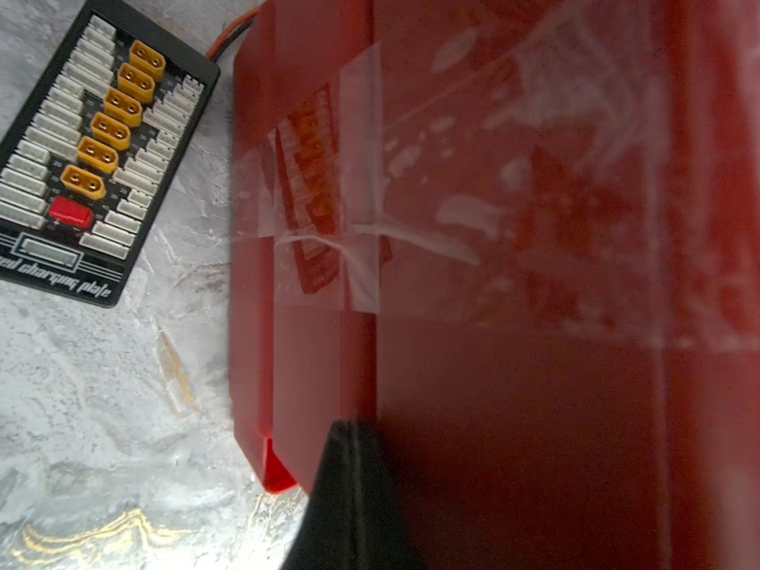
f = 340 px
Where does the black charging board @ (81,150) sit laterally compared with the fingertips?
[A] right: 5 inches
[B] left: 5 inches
B
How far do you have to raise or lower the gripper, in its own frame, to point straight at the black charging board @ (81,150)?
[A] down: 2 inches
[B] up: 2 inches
B
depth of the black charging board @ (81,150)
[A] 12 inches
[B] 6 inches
B
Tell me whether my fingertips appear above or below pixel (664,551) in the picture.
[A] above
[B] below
A
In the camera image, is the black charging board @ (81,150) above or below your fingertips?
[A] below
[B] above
B
